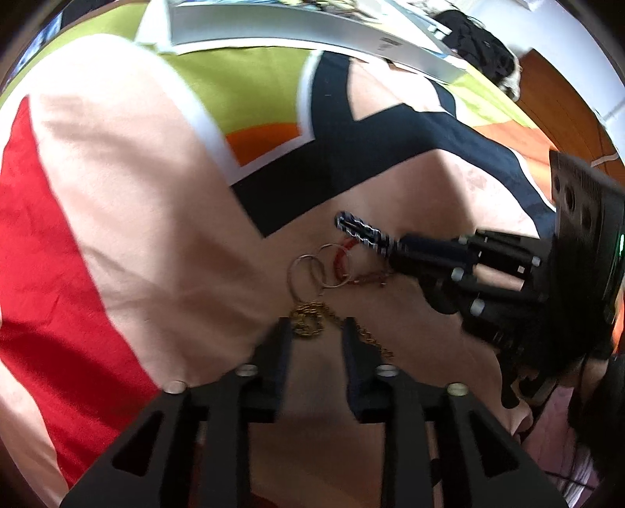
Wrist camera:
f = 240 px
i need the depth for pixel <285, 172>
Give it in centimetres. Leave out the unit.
13.9
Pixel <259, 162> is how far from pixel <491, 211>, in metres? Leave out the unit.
0.244
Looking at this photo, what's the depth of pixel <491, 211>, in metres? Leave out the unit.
0.210
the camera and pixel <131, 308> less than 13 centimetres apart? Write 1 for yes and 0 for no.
1
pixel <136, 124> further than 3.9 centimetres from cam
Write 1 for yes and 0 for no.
1
